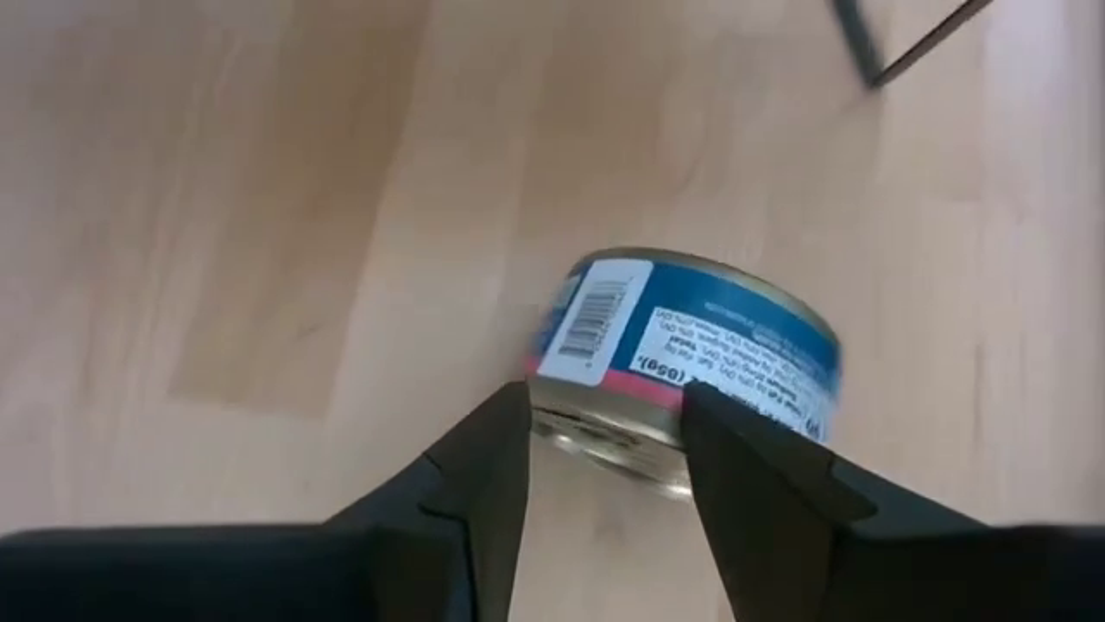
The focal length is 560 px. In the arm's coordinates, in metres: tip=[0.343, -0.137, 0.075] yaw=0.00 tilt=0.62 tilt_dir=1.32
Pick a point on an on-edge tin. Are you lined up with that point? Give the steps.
On-edge tin: at (691, 365)
Spot straight below the gripper: (609, 408)
Gap right in the image ≈ 0.016 m
Gap up in the image ≈ 0.009 m
Image right, in the arm's axes = (cos(yaw), sin(yaw)) = (cos(0.00), sin(0.00)) = (1.000, 0.000)
Image up, in the arm's axes = (-sin(yaw), cos(yaw)) = (0.000, 1.000)
Move = gap right · image right + gap up · image up = 0.016 · (1.000, 0.000) + 0.009 · (0.000, 1.000) = (0.016, 0.009) m
Target = tip + move = (0.343, -0.137) + (0.016, 0.009) = (0.359, -0.128) m
Length of the move = √(0.016² + 0.009²) = 0.018 m
Lined up (within 0.02 m)? 0.018 < 0.02, so yes
